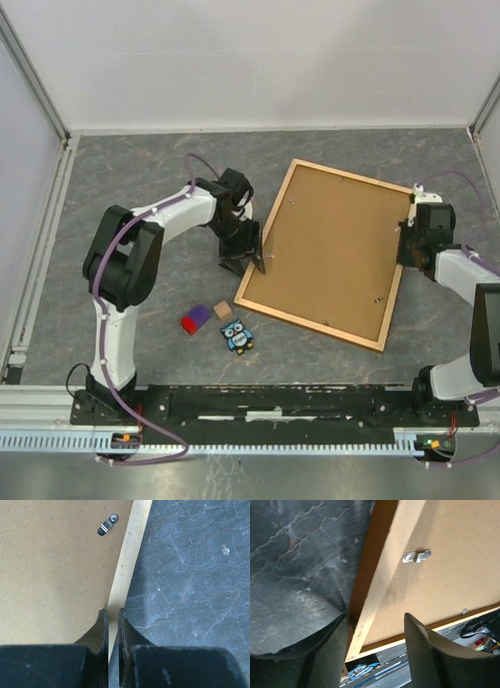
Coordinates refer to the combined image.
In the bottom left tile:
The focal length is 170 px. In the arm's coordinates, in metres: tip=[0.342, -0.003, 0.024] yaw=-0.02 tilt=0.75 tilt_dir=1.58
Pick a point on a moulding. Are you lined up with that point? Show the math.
Moulding: pixel (133, 551)
Going straight down, the gripper lands at: (115, 609)
Gap right in the picture: about 0.016 m
Gap up in the picture: about 0.053 m
Picture right, in the arm's axes = (cos(yaw), sin(yaw)) = (cos(-0.02), sin(-0.02)) = (1.000, -0.020)
Picture up, in the arm's axes = (-sin(yaw), cos(yaw)) = (0.020, 1.000)
Move = gap right * picture right + gap up * picture up = 0.016 * (1.000, -0.020) + 0.053 * (0.020, 1.000) = (0.017, 0.053) m
Target = tip + move = (0.342, -0.003) + (0.017, 0.053) = (0.359, 0.050) m
Distance to move = sqrt(0.017^2 + 0.053^2) = 0.056 m
Lined up (within 0.02 m)? 0.056 >= 0.02, so no
